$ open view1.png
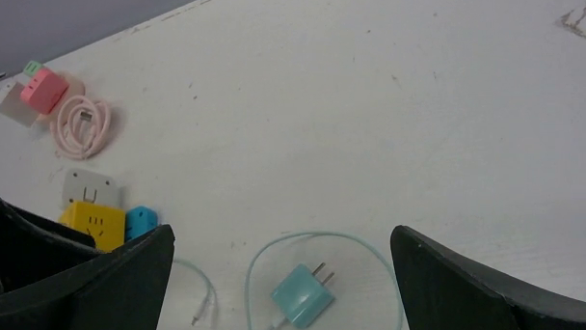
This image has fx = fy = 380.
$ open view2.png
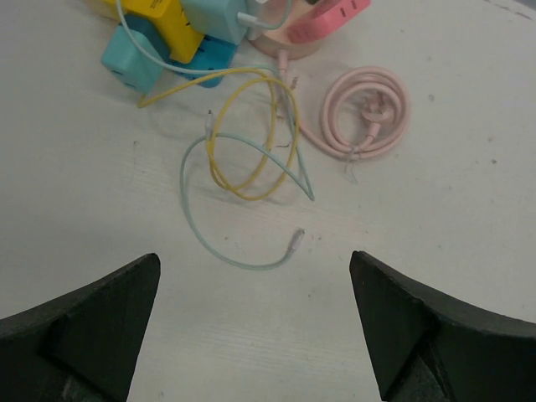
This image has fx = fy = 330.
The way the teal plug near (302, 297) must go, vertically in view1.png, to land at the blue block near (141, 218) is up.
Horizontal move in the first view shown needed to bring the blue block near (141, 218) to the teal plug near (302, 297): right.
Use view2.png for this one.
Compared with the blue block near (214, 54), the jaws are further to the right in the image.
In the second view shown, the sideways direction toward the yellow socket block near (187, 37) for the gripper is left.
